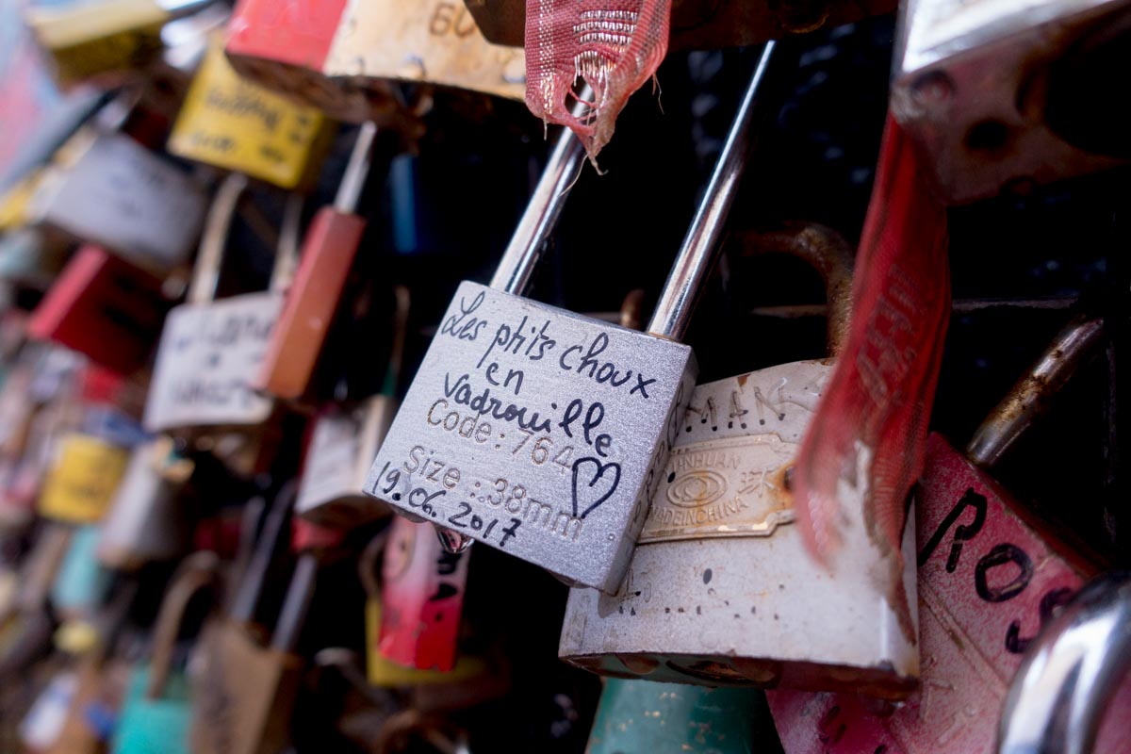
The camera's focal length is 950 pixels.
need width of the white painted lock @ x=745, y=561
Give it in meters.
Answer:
about 0.049m
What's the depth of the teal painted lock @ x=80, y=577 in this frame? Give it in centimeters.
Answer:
about 37.9cm
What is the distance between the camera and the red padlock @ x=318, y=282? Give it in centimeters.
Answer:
about 21.7cm
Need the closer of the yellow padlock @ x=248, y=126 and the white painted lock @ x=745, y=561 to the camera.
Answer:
the white painted lock
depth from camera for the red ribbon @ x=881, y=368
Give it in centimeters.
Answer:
about 12.8cm
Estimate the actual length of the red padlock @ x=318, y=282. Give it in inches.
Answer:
about 2.6in
